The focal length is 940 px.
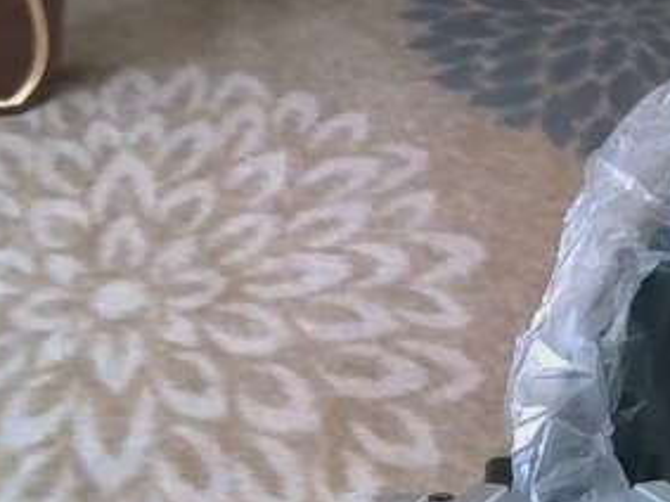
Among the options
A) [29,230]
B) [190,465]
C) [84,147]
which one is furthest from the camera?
[84,147]

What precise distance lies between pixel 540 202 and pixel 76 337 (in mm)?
314

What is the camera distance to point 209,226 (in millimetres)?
653

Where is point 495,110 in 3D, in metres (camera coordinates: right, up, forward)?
(0.125, 0.109, 0.717)

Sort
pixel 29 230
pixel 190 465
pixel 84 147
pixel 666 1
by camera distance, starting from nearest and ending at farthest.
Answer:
pixel 190 465 < pixel 29 230 < pixel 84 147 < pixel 666 1

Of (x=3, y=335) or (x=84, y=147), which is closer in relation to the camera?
(x=3, y=335)

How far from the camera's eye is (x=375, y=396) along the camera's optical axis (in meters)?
0.556

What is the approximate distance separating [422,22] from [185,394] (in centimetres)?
39.2

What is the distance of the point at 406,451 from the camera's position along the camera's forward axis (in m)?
0.531

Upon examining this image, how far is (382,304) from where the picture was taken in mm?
600

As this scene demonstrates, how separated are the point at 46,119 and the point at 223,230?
0.586 feet

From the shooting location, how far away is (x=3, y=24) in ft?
2.250

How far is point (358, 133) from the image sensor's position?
0.706m

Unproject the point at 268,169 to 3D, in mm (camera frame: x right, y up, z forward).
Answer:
(-44, 58, 685)

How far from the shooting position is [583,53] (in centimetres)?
76.0

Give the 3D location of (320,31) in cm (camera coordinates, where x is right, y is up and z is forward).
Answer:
(-0.9, 18.2, 79.1)

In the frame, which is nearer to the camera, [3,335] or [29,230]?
[3,335]

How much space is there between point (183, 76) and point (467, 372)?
1.135ft

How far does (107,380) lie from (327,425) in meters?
0.133

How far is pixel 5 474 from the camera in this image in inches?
21.34

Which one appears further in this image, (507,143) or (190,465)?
(507,143)

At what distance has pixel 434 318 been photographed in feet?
1.936

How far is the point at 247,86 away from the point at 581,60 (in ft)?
0.885
